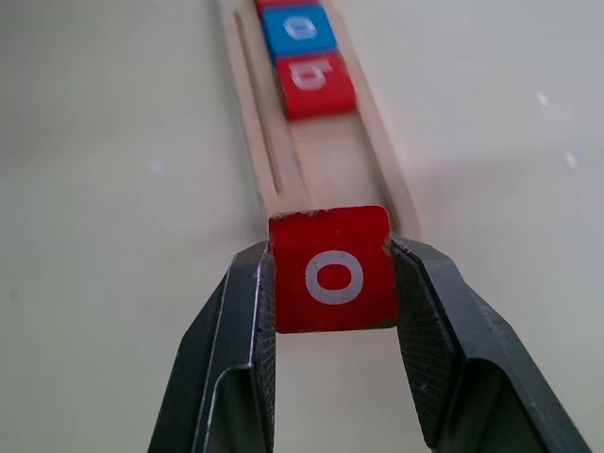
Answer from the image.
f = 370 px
the red block at (317, 89) real width	33 millimeters
straight-line distance the red block at (317, 89) to the wooden tray at (326, 162)	35 millimeters
